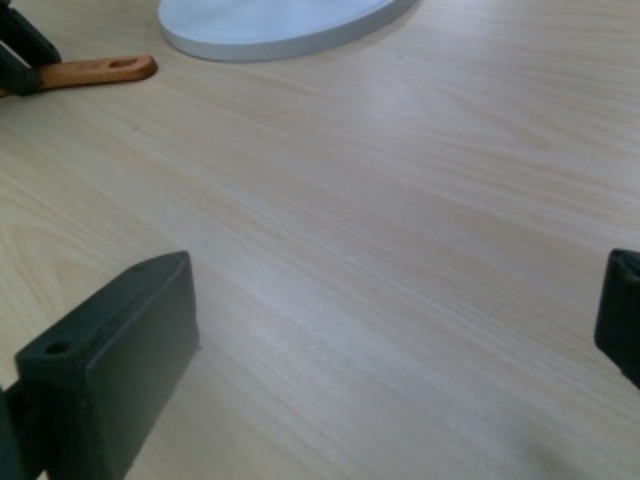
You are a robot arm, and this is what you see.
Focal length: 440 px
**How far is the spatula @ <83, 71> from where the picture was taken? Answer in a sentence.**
Measured from the camera, the spatula @ <83, 71> is 0.303 m away.

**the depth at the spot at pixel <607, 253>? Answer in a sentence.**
Along the camera's viewing axis, the spot at pixel <607, 253> is 0.150 m out.

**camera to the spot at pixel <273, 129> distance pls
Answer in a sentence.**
The camera is separated from the spot at pixel <273, 129> by 0.235 m.

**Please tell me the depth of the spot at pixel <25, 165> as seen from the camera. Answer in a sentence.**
The spot at pixel <25, 165> sits 0.256 m from the camera.

